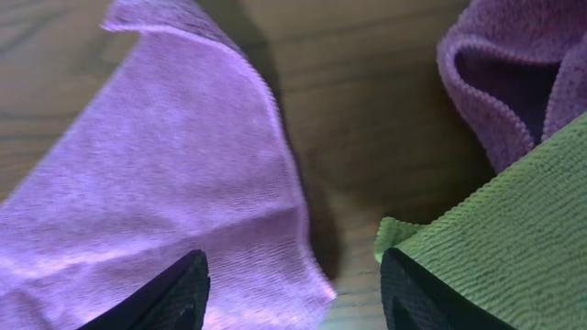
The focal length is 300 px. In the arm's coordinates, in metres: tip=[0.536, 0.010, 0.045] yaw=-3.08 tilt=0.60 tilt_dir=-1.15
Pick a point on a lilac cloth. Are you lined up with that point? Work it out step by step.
Lilac cloth: at (163, 180)
Spot straight below the gripper: (316, 248)
Error right in the picture ≈ -0.088 m
Error up in the picture ≈ 0.034 m
Picture right, in the arm's axes = (cos(yaw), sin(yaw)) = (cos(-3.08), sin(-3.08)) = (-0.998, -0.062)
Picture up, in the arm's axes = (-sin(yaw), cos(yaw)) = (0.062, -0.998)
Move = error right · picture right + error up · picture up = -0.088 · (-0.998, -0.062) + 0.034 · (0.062, -0.998) = (0.090, -0.028) m
Target = tip + move = (0.536, 0.010) + (0.090, -0.028) = (0.626, -0.018) m
Distance to move = √(0.090² + (-0.028)²) = 0.094 m
Lined up (within 0.02 m)? 0.094 ≥ 0.02, so no
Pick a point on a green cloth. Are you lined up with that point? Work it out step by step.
Green cloth: at (502, 247)
Spot straight below the gripper: (316, 248)
Error right in the picture ≈ 0.069 m
Error up in the picture ≈ 0.007 m
Picture right, in the arm's axes = (cos(yaw), sin(yaw)) = (cos(-3.08), sin(-3.08)) = (-0.998, -0.062)
Picture up, in the arm's axes = (-sin(yaw), cos(yaw)) = (0.062, -0.998)
Move = error right · picture right + error up · picture up = 0.069 · (-0.998, -0.062) + 0.007 · (0.062, -0.998) = (-0.068, -0.011) m
Target = tip + move = (0.536, 0.010) + (-0.068, -0.011) = (0.468, -0.001) m
Distance to move = √((-0.068)² + (-0.011)²) = 0.069 m
Lined up (within 0.02 m)? 0.069 ≥ 0.02, so no
